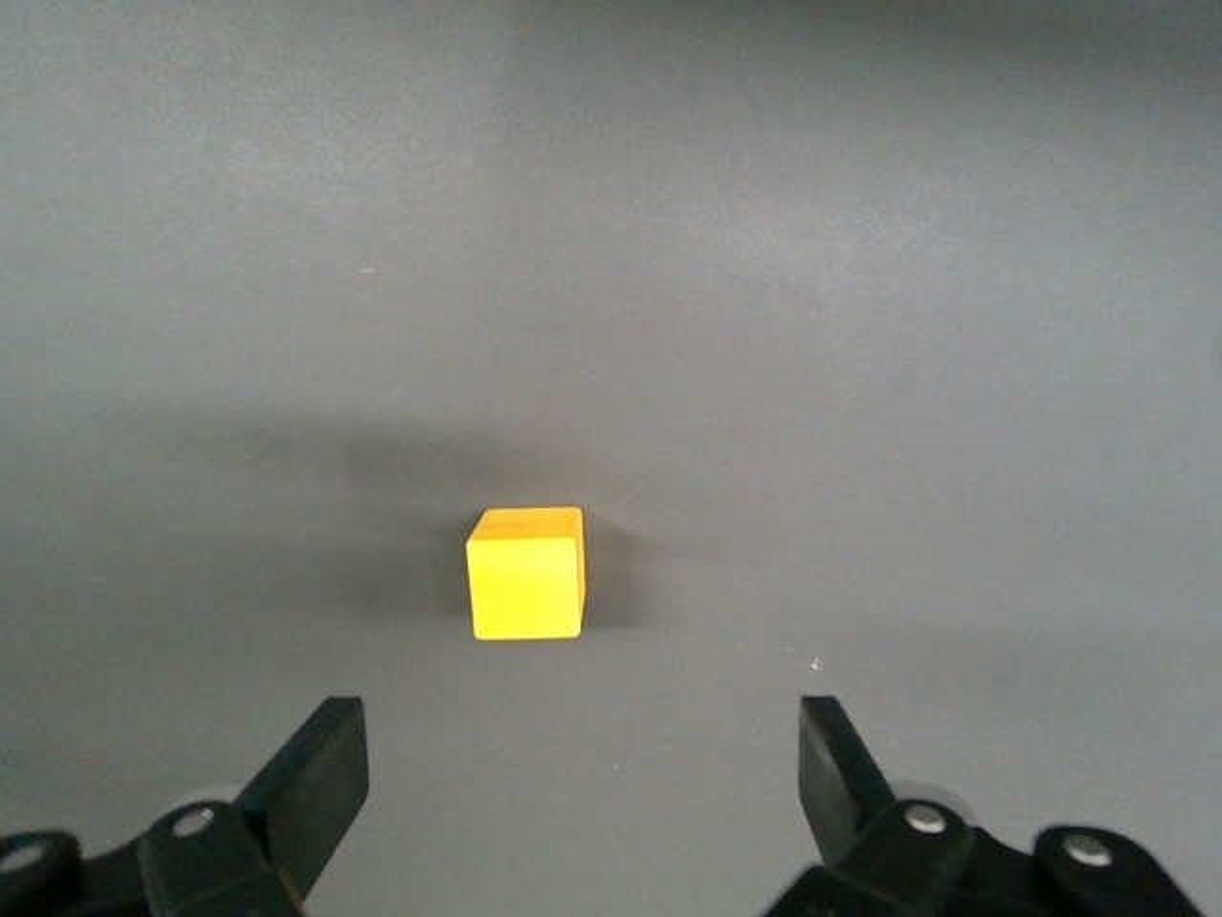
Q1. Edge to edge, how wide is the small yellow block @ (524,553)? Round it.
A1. 5 cm.

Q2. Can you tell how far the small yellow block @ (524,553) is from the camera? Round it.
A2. 34 cm.

